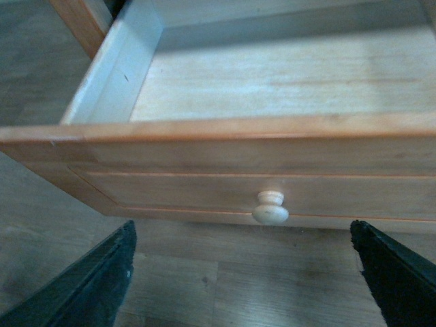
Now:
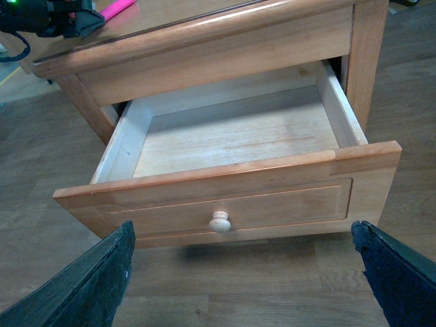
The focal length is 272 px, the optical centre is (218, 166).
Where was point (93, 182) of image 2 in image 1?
[66, 120]
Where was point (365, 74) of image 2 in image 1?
out of view
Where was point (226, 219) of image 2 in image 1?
[281, 204]
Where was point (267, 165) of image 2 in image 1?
[409, 126]
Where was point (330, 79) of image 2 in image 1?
out of view
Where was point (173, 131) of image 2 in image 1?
[192, 53]
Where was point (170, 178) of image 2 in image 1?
[197, 131]
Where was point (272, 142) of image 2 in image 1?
[347, 81]
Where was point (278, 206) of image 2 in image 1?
[379, 196]
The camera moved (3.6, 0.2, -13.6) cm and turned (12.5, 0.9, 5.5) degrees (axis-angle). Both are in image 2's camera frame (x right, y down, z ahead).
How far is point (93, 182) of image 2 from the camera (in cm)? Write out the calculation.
In image 1: (66, 120)
Lens distortion: small
With the camera's turn undone = (66, 120) rotated by (-12.5, -0.9, -5.5) degrees = (61, 195)
Shift in x = 61 - 93 = -32 px
Pixels from centre = 61 - 218 = -157 px
Depth = (focal length * move right - pixels from centre * move ahead) / shift = (272 * 3.6 - (-157) * (-13.6)) / (-32) = (979.2 - 2135.2) / (-32) = -1156 / (-32) = 36.1 cm
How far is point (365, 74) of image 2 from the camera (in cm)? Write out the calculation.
In image 1: out of view, so can't triangulate
Depth ≈ 37.2 cm
